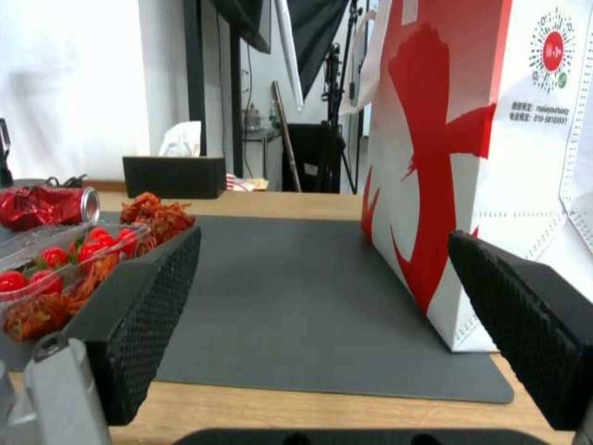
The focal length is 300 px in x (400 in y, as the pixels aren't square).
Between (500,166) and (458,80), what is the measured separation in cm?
6.2

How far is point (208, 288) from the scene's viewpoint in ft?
1.19

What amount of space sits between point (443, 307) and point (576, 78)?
0.555 feet

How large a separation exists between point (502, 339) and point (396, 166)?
10.51 inches

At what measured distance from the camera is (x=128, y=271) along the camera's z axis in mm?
89

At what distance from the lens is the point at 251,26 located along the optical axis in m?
1.17

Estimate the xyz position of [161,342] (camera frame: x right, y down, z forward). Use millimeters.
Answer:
(-42, 27, 92)

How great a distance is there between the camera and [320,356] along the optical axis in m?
0.26

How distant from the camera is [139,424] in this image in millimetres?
203

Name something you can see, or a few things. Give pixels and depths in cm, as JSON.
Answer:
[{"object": "bag", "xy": [470, 161], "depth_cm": 23.4}]

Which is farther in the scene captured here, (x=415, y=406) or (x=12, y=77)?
(x=12, y=77)

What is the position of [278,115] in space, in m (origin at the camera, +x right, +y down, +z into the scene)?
(-0.176, -0.760, 2.785)

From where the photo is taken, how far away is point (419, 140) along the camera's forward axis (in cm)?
29.7

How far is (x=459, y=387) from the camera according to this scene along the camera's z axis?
0.23 m

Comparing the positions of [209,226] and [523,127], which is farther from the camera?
[209,226]

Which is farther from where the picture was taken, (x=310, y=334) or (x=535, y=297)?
(x=310, y=334)

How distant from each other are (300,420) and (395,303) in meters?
0.17

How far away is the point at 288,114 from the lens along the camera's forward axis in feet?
9.58
